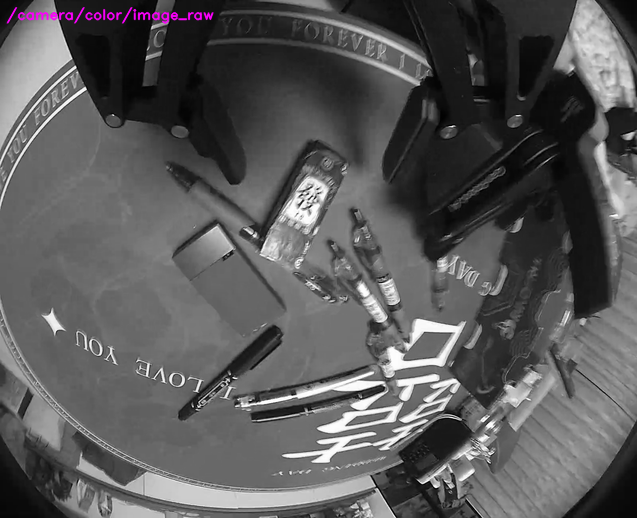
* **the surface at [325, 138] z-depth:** 13.2 cm
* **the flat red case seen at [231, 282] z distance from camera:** 13.1 cm
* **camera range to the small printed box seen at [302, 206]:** 12.4 cm
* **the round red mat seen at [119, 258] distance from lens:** 11.3 cm
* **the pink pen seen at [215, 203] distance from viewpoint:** 11.6 cm
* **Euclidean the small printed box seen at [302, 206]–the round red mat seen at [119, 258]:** 11.6 cm
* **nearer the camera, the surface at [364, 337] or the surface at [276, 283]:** the surface at [276, 283]
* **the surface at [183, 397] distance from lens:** 15.8 cm
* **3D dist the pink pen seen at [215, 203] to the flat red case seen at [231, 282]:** 4.5 cm
